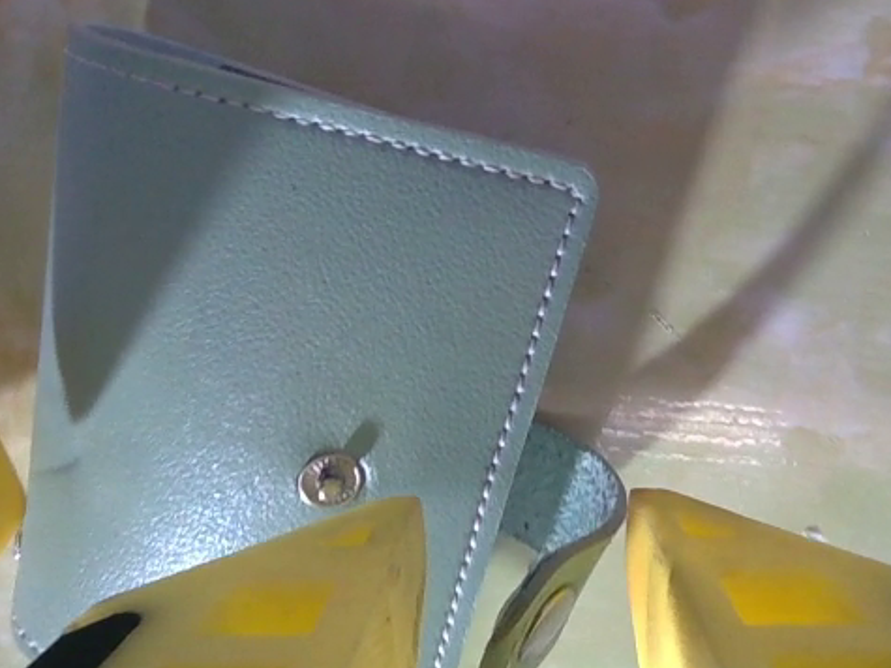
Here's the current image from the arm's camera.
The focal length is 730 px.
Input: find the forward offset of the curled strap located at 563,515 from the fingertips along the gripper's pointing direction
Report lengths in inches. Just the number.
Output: 0.7
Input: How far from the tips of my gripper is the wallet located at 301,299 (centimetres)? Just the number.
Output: 4.2
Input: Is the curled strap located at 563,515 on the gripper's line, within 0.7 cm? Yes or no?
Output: No
